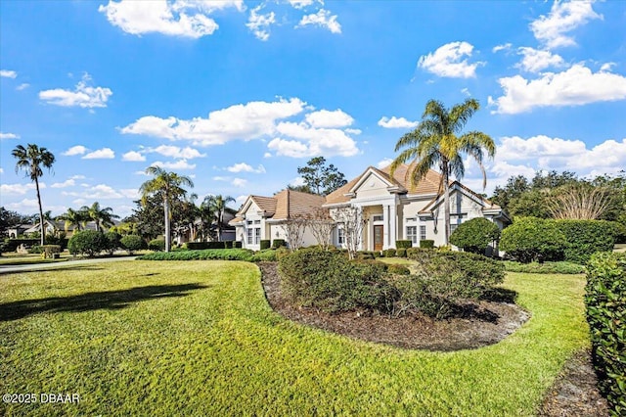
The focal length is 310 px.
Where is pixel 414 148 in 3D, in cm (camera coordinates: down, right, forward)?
(-386, 650, 1994)

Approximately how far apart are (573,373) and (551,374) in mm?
409

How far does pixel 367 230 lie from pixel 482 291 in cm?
1890

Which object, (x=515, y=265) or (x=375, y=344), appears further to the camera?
(x=515, y=265)

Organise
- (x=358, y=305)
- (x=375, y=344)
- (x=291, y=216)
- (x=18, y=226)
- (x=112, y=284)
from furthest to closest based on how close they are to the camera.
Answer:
(x=18, y=226) > (x=291, y=216) > (x=112, y=284) > (x=358, y=305) > (x=375, y=344)

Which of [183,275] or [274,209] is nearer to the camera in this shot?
[183,275]

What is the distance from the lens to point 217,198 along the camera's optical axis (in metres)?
40.4

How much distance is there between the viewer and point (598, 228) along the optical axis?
1440cm

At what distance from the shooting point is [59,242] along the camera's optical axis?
38031 millimetres

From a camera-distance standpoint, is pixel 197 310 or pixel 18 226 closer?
pixel 197 310

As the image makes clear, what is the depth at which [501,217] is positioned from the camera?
62.5 feet

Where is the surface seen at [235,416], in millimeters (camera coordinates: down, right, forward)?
(2292, -857, 3426)

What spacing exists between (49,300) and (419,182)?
20038 mm

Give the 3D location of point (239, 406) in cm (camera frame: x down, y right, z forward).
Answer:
(228, -85, 358)

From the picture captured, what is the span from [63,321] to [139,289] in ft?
11.1

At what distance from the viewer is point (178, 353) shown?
4.81 meters

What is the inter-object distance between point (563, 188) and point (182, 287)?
33.9 m

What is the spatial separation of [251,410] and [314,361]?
1255 mm

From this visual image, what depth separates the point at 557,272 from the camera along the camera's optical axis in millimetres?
12961

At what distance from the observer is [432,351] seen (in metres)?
4.90

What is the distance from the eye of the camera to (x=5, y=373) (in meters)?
4.26

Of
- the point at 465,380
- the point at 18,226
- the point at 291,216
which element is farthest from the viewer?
the point at 18,226

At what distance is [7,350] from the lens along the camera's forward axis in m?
4.93
